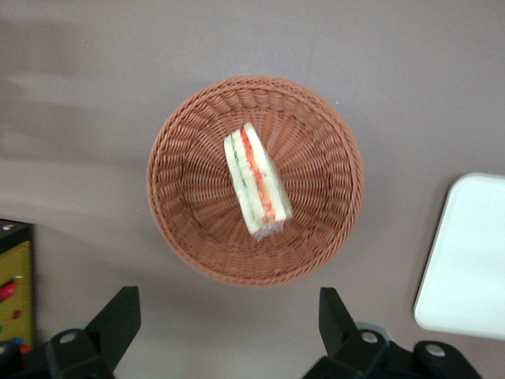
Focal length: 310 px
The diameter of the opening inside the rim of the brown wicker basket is 10.8 inches.
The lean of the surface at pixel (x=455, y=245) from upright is 90 deg.
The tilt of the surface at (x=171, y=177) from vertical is 30 deg.
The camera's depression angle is 76 deg.
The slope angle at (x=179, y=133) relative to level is 63 deg.
